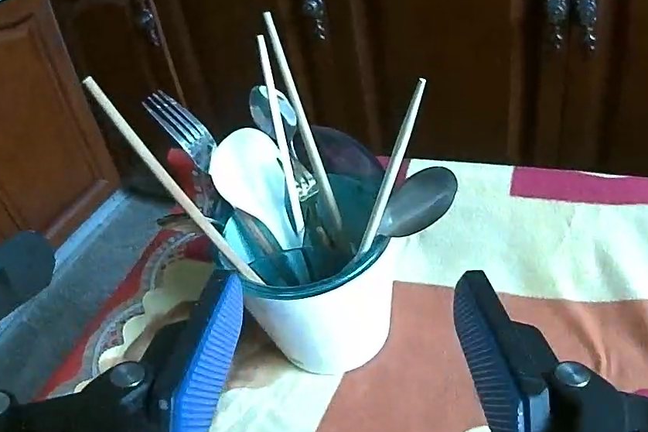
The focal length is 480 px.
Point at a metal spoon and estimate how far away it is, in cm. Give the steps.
Pixel: (424, 197)
Edges: (380, 234), (452, 173)
Size in the image = sqrt((452 - 380)^2 + (234 - 173)^2) = 94 px
Physical size ≈ 5.2 cm
Distance from the camera = focal length * physical size / size in the image = 480 * 5.2 / 94 = 26.6 cm
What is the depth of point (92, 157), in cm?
126.0
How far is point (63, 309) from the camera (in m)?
1.083
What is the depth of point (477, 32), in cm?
70.6
